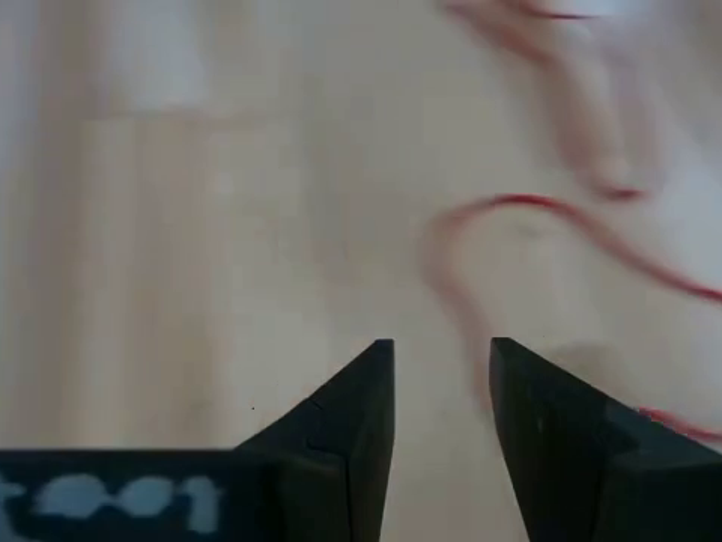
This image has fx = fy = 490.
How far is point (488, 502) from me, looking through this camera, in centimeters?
14.7
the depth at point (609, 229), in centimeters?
18.3
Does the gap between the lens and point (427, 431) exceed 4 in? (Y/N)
Y
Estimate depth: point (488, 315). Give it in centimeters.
17.3
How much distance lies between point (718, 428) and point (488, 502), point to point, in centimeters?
8.0
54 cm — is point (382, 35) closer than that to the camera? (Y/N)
Y
